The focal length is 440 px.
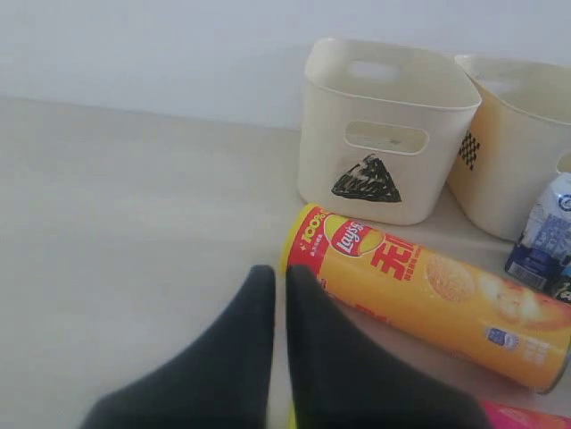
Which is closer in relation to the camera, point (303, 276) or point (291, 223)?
point (303, 276)

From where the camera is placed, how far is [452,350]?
1.097ft

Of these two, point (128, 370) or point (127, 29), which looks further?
point (127, 29)

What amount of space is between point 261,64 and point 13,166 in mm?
344

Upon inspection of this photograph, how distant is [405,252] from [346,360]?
0.955ft

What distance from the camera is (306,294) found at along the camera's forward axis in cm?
9.5

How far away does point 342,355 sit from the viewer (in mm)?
70

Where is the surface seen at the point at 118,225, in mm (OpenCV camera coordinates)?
(-169, 32, 451)

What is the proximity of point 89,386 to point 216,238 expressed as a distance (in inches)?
7.16

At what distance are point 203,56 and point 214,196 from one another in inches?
9.20

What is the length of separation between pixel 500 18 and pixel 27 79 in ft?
2.23

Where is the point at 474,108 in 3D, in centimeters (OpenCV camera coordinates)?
(18.0, -8.1, 41.9)

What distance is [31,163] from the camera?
53.3 cm

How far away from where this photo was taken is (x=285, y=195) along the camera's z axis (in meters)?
0.53

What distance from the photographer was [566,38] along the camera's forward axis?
0.59 meters

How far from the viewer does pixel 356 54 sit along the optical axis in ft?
1.96

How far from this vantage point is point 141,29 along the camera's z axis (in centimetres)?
61.8

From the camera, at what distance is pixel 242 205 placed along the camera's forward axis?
1.658 feet

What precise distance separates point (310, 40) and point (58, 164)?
36.3 centimetres

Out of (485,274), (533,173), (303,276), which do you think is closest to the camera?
(303,276)

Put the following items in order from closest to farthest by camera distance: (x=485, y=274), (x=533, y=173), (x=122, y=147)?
(x=485, y=274), (x=533, y=173), (x=122, y=147)

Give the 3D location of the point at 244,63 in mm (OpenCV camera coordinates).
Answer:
(-57, -189, 634)

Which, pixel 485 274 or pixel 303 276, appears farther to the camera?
pixel 485 274
